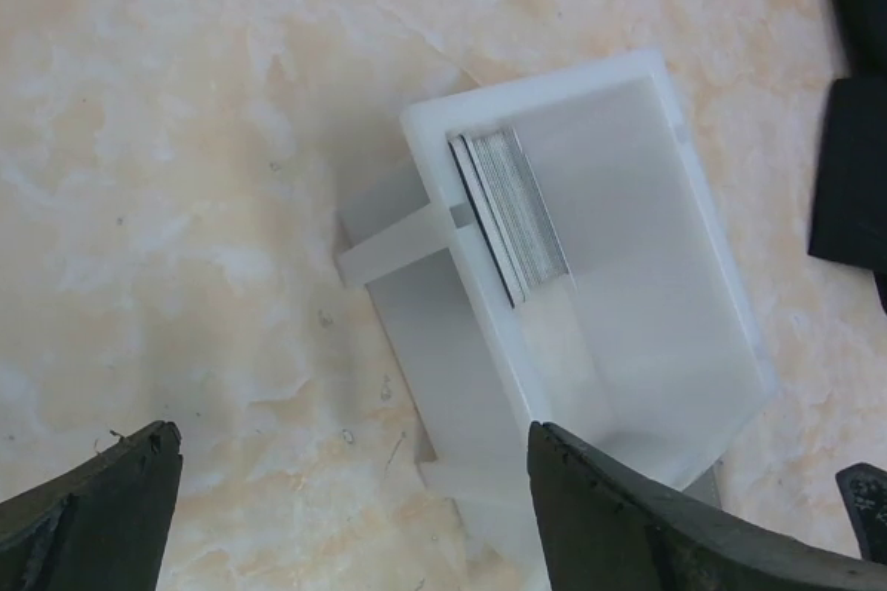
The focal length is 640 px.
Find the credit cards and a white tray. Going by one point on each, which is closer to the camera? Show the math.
Credit cards: pixel (510, 208), depth ≈ 21.5 cm
White tray: pixel (662, 342), depth ≈ 27.9 cm
Compare the depths: 21.5 < 27.9
Closer: credit cards
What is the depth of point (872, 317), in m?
0.427
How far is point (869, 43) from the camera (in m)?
0.423
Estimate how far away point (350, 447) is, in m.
0.253
